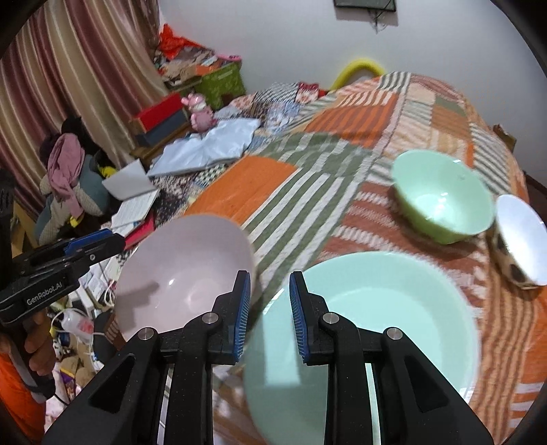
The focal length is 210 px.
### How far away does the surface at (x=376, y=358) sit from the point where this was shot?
The depth is 6.1 cm.

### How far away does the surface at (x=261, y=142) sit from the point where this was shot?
The depth is 70.1 cm.

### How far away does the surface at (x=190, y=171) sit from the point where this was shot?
The depth is 66.6 cm.

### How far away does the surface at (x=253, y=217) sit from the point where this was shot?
The depth is 27.4 cm.

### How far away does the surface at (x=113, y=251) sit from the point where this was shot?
The depth is 15.3 cm.

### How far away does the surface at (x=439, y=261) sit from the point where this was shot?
The depth is 16.5 cm.

